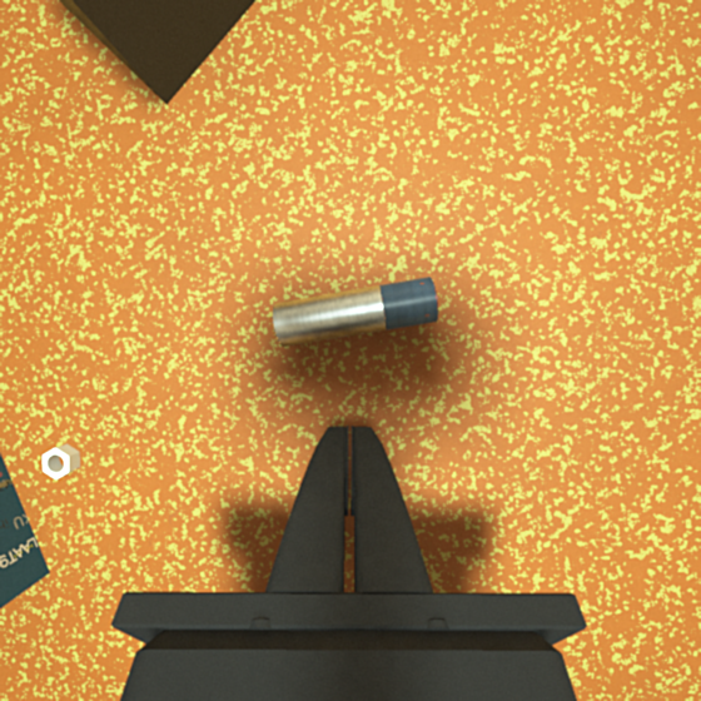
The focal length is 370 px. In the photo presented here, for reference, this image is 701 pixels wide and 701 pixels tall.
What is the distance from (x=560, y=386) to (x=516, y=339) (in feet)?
0.068

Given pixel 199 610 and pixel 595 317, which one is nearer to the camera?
pixel 199 610

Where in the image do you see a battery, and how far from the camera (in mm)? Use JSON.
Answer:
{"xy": [356, 312], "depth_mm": 110}

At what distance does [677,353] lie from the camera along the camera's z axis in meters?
0.118

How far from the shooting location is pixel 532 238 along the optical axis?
0.393 ft

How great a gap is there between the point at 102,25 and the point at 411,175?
0.092 m

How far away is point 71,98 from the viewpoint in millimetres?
129

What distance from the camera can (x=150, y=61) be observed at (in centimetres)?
11.2

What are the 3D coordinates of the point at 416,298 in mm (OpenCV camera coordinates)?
(19, -15, 109)

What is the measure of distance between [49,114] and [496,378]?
0.589 feet

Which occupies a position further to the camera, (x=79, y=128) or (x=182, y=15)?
(x=79, y=128)

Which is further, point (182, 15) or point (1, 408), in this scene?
point (1, 408)

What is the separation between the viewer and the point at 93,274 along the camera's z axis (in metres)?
0.131

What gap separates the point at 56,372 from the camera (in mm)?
133

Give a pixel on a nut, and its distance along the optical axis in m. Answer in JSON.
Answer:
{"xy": [55, 465], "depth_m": 0.132}

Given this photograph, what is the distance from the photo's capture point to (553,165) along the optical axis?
118mm

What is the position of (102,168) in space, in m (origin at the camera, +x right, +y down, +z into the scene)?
(-0.087, -0.064, 0.129)

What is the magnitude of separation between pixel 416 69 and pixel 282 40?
0.150 feet

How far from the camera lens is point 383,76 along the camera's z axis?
0.121m
